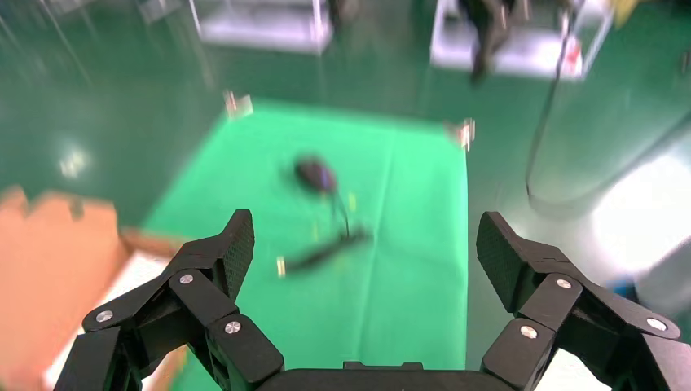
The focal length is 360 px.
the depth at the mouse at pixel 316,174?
Around 67.4 centimeters.
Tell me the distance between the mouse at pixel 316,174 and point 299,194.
Around 5.2 centimeters.
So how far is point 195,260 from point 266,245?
Around 47.8 centimeters.
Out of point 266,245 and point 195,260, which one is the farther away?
Point 266,245.
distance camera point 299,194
Around 65.3 centimeters.
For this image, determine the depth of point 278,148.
Around 72.6 centimeters.
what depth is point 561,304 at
Around 9.6 centimeters.
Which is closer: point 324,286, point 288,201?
Point 324,286.
